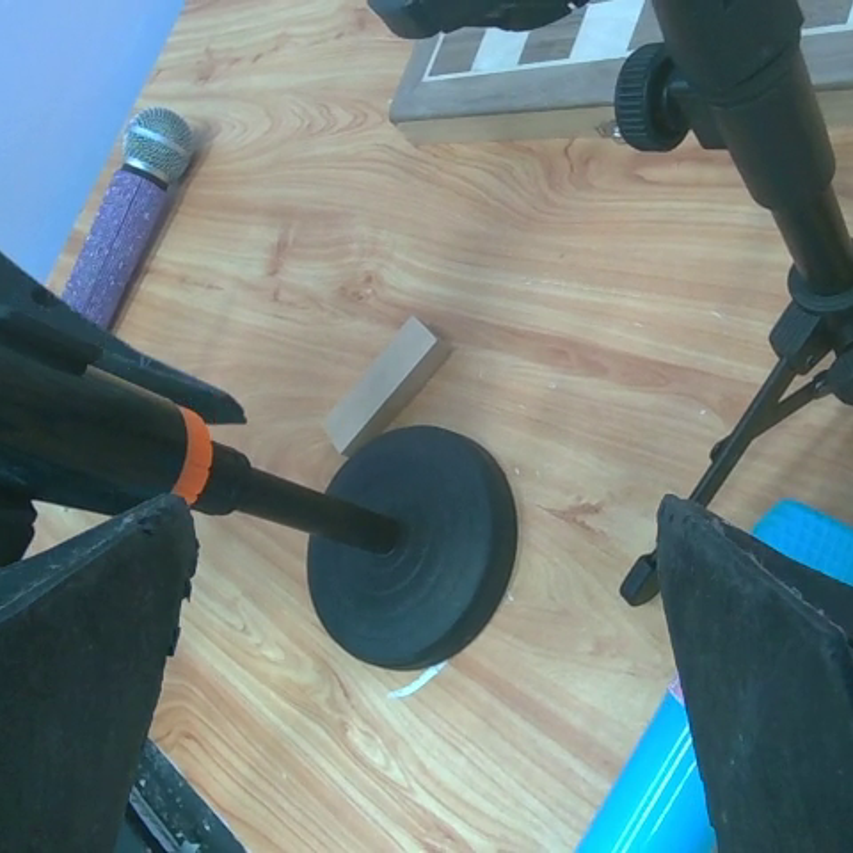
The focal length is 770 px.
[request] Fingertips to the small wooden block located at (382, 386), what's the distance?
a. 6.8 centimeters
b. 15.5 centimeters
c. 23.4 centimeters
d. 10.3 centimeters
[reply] c
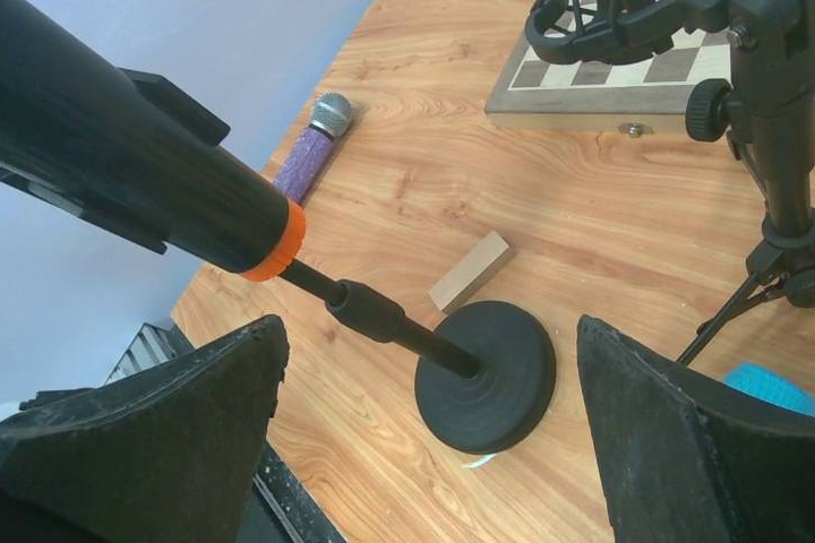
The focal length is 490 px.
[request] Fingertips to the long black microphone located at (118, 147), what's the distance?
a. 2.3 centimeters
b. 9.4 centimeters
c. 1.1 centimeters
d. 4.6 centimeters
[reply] b
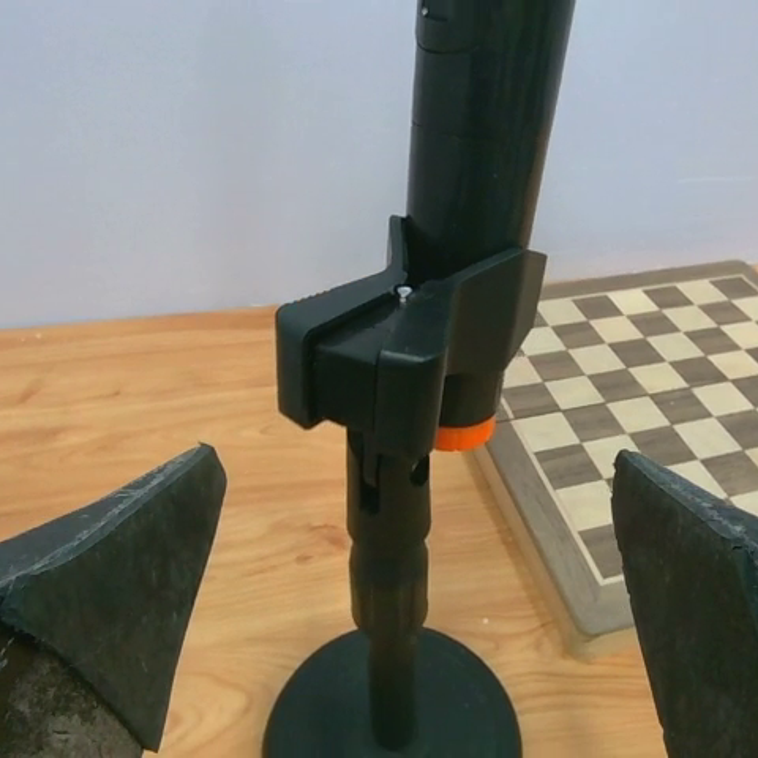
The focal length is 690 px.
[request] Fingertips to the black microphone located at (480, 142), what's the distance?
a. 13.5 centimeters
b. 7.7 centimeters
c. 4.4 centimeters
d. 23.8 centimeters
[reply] b
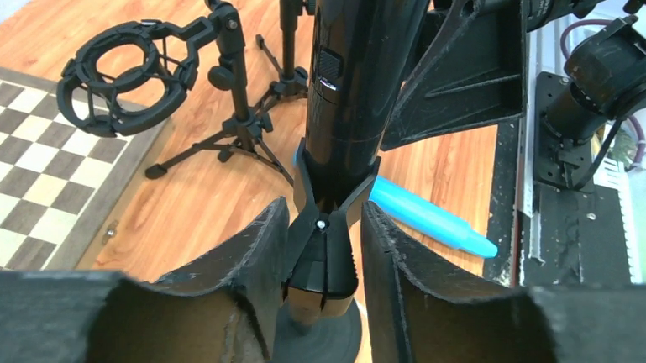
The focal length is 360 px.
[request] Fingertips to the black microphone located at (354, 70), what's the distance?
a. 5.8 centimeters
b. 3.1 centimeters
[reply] a
